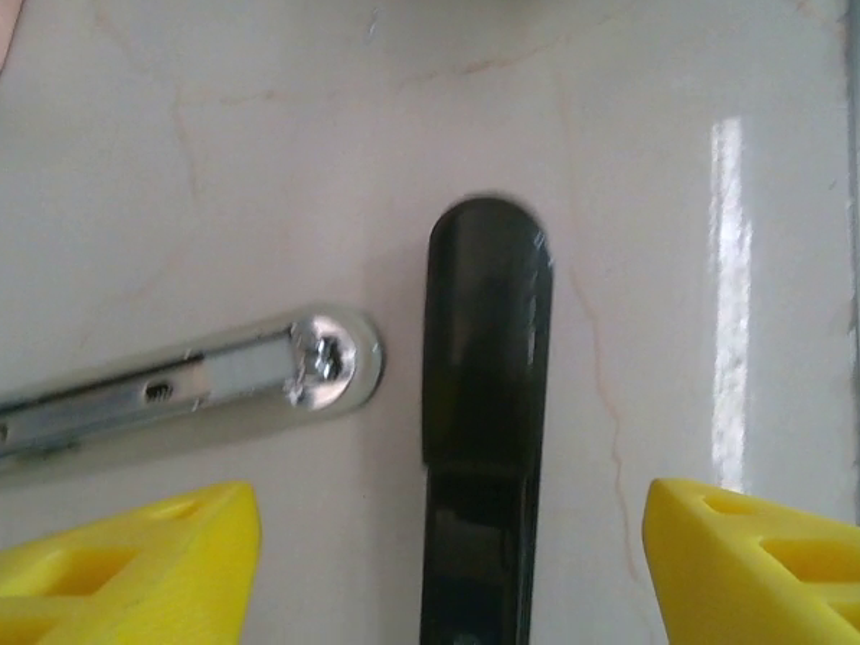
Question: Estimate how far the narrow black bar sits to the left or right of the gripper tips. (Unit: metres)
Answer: Right 0.009m.

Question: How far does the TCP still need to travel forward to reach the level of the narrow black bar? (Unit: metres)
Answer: 0.053m.

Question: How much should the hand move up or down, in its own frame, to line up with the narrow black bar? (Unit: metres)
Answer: Up 0.022m.

